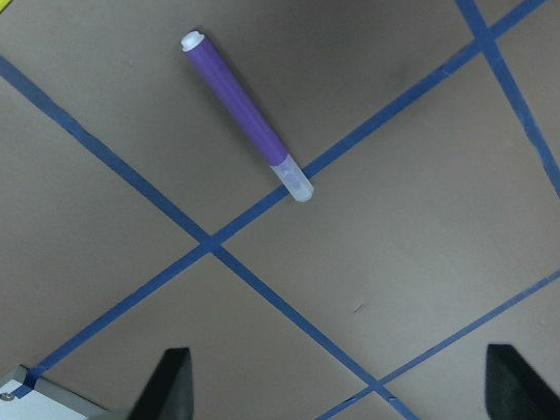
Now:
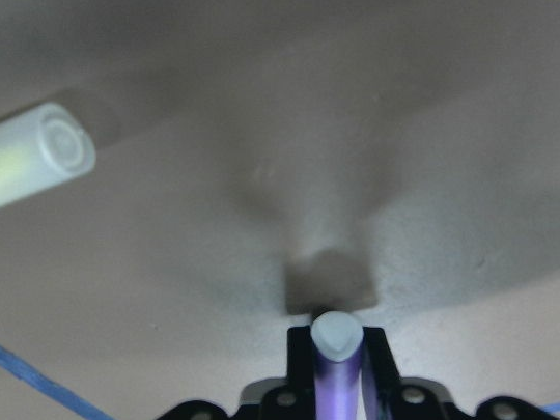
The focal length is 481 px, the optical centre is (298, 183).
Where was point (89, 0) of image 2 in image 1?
out of view
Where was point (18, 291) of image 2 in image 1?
[56, 49]
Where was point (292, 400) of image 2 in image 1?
on the gripper
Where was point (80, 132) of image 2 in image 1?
out of view
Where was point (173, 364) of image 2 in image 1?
[151, 99]
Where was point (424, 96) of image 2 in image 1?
out of view
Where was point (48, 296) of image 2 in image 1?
[71, 49]
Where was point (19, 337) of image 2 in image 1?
[64, 91]
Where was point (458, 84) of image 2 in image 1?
out of view
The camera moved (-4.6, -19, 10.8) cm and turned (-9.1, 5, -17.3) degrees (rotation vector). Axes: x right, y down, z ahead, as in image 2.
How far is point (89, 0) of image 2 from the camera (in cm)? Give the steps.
Match in image 1: out of view, so can't triangulate
Depth by eye: about 8.4 cm
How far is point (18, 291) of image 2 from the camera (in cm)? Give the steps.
Match in image 1: (56, 49)
Lens distortion: small
With the camera's turn undone = (56, 49) rotated by (9.1, -5, 17.3) degrees = (51, -129)
Disparity in y = -129 - 291 = -420 px
Pixels from centre = -129 - 183 = -312 px
Depth = (focal length * move down - pixels from centre * move ahead) / disparity = (481 * (-19) - (-312) * 10.8) / (-420) = (-9139 - (-3369.6)) / (-420) = -5769.4 / (-420) = 13.7 cm
